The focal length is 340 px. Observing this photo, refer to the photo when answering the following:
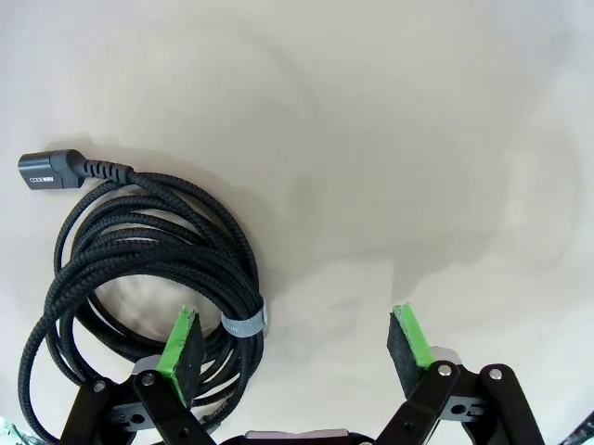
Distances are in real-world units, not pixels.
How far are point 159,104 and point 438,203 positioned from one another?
0.403 ft

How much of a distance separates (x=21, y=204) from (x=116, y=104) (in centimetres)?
7.6

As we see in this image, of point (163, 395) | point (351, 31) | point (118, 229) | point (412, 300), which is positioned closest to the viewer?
point (163, 395)

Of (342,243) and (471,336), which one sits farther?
(471,336)

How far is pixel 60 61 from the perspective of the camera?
101 millimetres

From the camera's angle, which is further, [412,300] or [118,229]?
[412,300]

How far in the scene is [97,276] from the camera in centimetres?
10.7

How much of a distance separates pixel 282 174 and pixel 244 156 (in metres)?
0.016

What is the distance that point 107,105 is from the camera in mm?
112

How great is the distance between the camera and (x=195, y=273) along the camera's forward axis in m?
0.119

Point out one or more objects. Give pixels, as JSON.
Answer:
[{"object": "coiled black braided cable", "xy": [140, 250]}]

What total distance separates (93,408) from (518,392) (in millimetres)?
126

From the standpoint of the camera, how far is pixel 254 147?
0.125 meters

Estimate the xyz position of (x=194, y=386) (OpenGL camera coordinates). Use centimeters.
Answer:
(-3.9, -6.1, -11.6)

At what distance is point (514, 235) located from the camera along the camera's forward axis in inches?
5.90

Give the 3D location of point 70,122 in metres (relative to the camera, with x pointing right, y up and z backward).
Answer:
(-0.094, 0.044, -0.113)

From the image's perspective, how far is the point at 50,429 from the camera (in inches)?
8.60

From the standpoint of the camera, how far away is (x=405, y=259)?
0.151m
